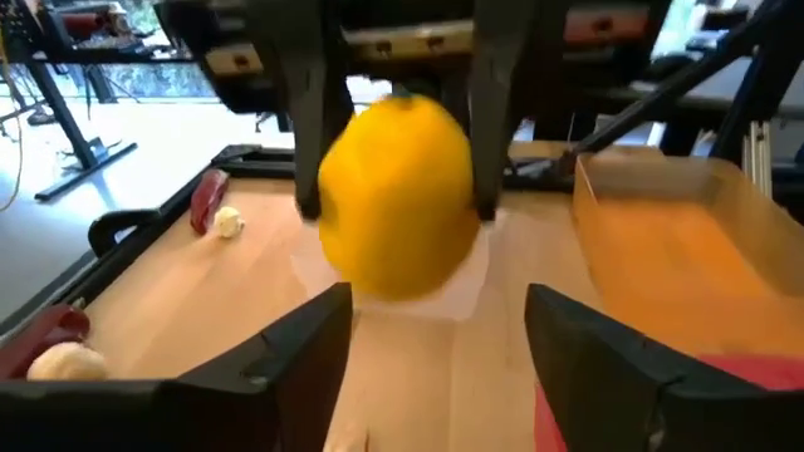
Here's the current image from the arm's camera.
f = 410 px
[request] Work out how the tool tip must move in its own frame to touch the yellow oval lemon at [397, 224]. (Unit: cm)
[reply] Move 1.2 cm to the left, 2.3 cm up and 0.4 cm back.
